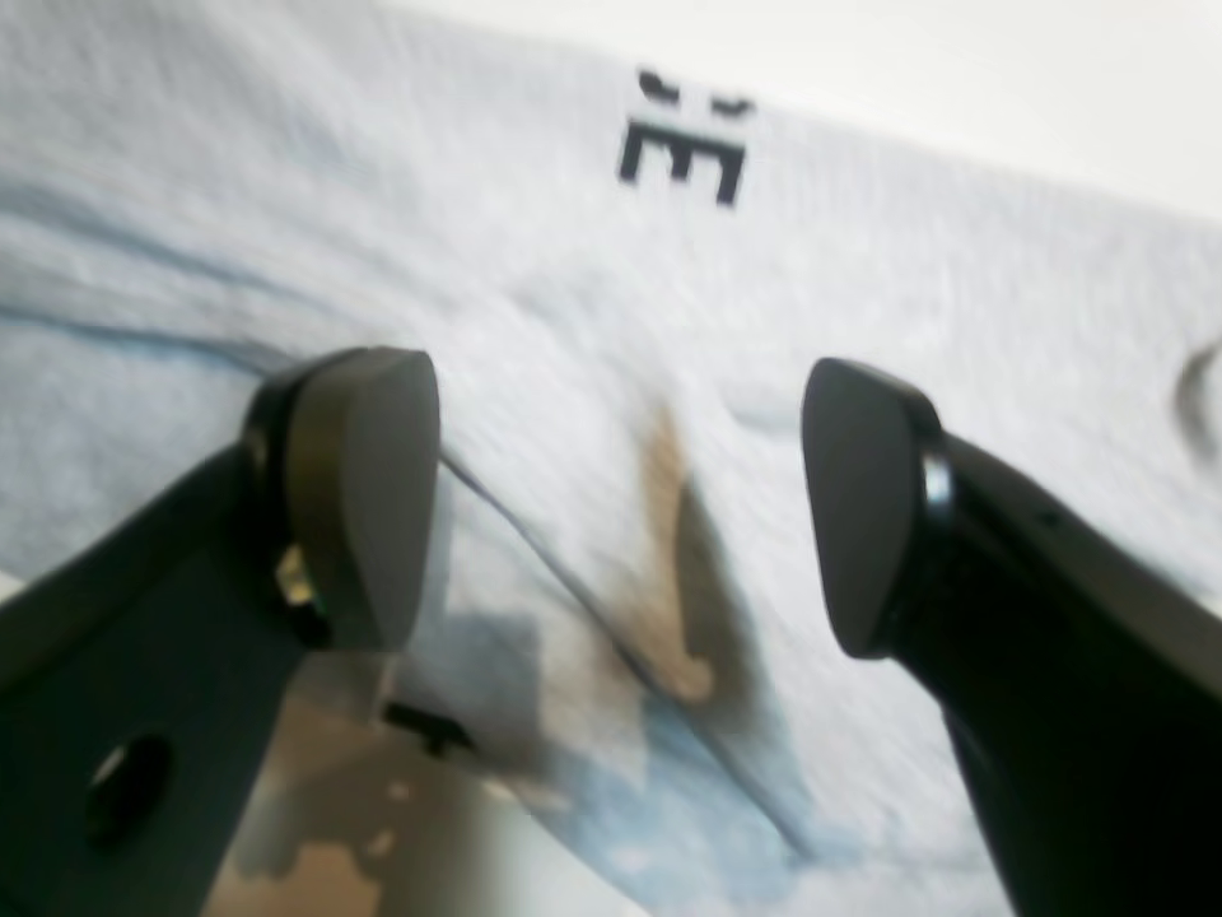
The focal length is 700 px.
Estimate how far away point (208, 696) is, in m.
0.071
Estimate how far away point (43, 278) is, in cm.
21.1
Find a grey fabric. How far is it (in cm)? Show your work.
Location: (150, 195)
Opposite edges: (438, 702), (606, 61)
Apparent size = √((606 − 438)² + (702 − 61)²) = 663 px
Real size ≈ 20.6 cm
Depth = focal length × real size / apparent size = 700 × 20.6 / 663 = 21.7 cm
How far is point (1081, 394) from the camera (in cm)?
20.8
